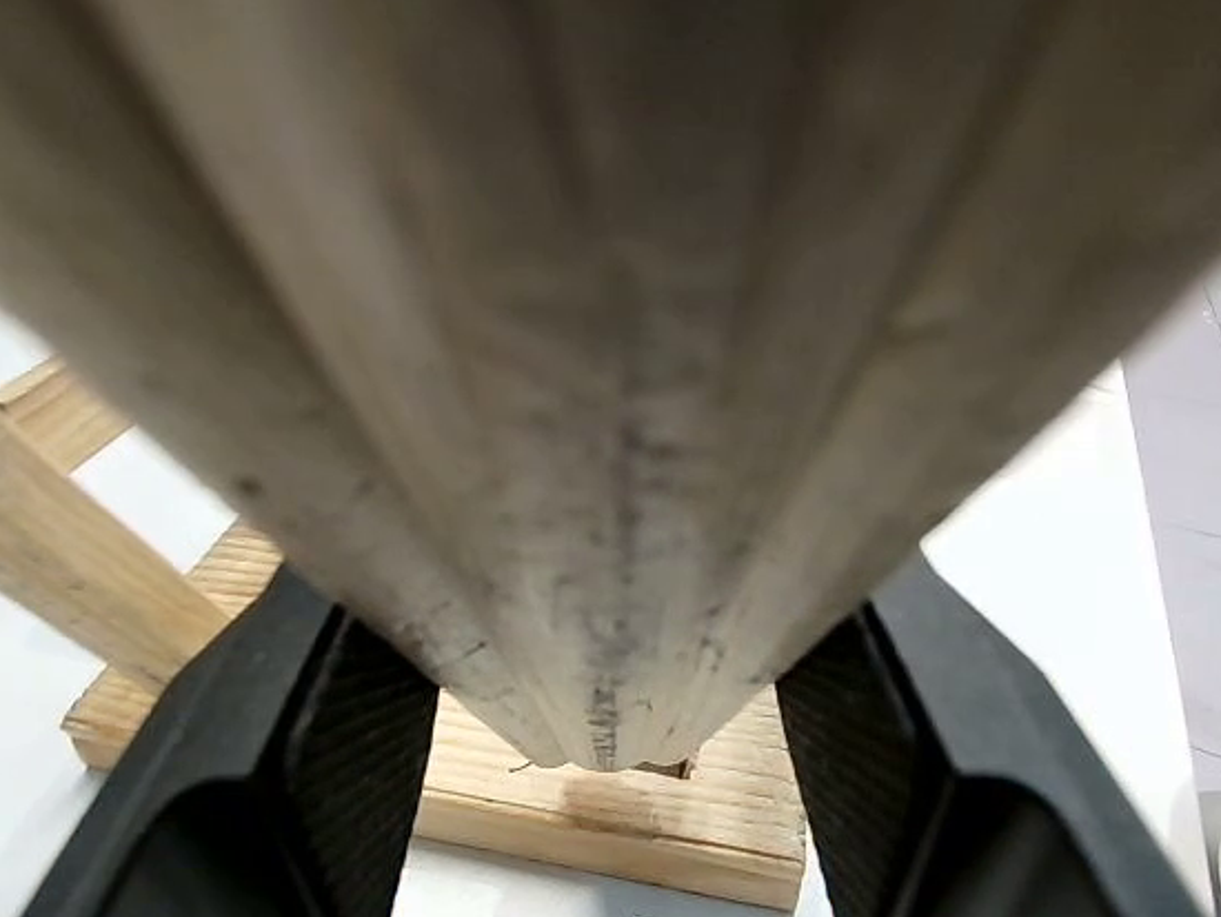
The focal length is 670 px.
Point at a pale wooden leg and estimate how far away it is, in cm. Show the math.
Position in the image: (587, 298)
Opposite edges: (12, 313), (1166, 313)
Span in pixels = 1166 − 12 = 1154 px
Real span ≈ 6.7 cm
Distance = focal length × real span / span in pixels = 670 × 6.7 / 1154 = 3.9 cm
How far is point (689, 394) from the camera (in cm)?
4.2
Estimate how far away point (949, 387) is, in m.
0.04
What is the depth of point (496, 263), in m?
0.04
